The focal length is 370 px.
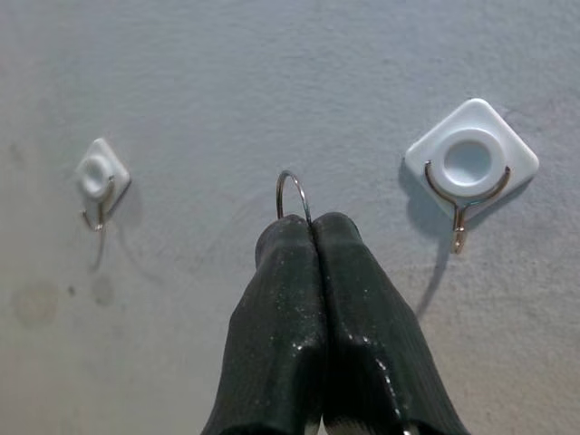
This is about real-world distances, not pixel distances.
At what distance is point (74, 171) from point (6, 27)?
131 mm

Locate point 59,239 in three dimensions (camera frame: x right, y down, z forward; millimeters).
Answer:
(-190, 20, 298)

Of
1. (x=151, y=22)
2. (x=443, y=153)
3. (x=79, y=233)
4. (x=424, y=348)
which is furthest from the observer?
(x=79, y=233)

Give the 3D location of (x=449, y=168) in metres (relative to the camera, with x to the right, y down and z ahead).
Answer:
(0.068, -0.020, 0.158)

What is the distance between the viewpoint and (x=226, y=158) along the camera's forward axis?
21.3cm

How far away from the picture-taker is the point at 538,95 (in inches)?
5.53

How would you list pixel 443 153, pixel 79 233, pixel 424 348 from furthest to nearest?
pixel 79 233
pixel 443 153
pixel 424 348

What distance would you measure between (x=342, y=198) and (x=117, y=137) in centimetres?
16.5

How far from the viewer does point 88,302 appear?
293mm

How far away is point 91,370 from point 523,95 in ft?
1.157

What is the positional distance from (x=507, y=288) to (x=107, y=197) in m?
0.253

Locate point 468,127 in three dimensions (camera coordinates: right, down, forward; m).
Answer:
(0.073, -0.036, 0.152)

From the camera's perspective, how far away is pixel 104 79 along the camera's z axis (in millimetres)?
248

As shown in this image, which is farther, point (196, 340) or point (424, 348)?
point (196, 340)

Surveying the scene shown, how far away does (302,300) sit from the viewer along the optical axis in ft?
0.202

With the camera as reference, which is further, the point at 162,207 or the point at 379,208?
the point at 162,207

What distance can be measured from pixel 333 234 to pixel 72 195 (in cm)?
26.5

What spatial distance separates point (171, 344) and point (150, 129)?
0.484 feet

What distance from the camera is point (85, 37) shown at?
0.252m

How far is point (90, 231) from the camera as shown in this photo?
0.912ft

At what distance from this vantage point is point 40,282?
322mm

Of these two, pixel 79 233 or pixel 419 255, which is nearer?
pixel 419 255

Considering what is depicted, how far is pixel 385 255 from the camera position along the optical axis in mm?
178
